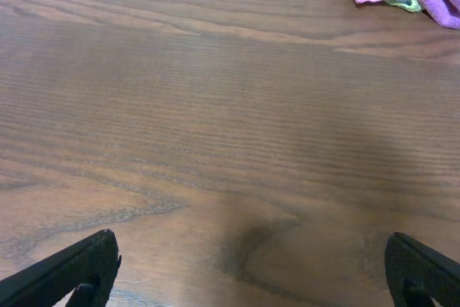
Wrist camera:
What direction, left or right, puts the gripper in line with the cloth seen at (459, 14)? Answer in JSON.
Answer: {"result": "right"}
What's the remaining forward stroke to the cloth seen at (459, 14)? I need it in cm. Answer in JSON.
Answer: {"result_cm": 25.9}
